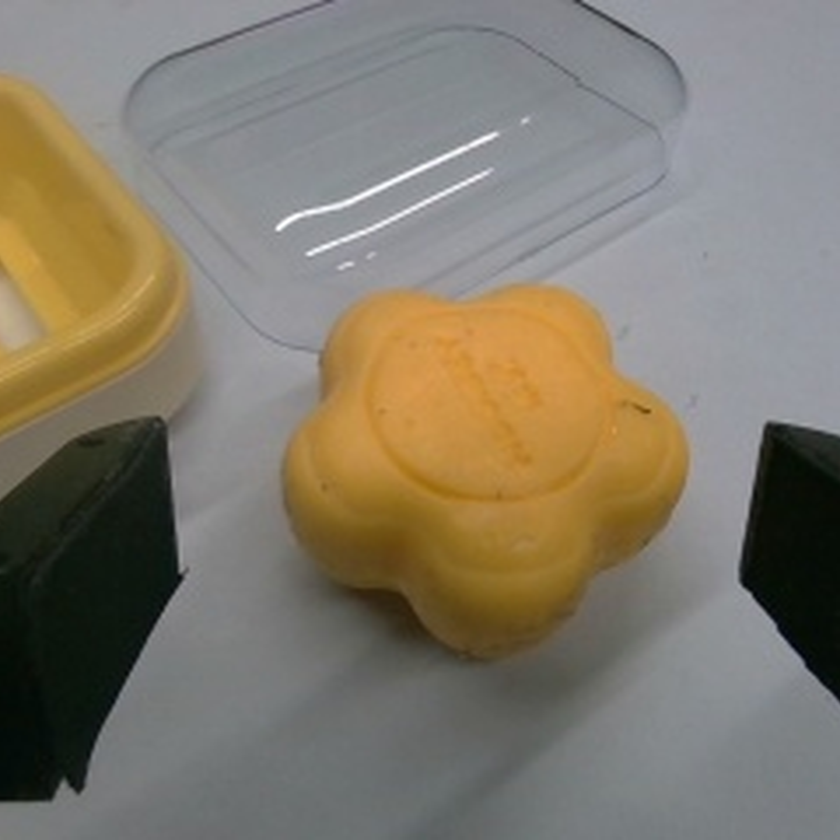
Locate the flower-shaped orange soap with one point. (x=488, y=460)
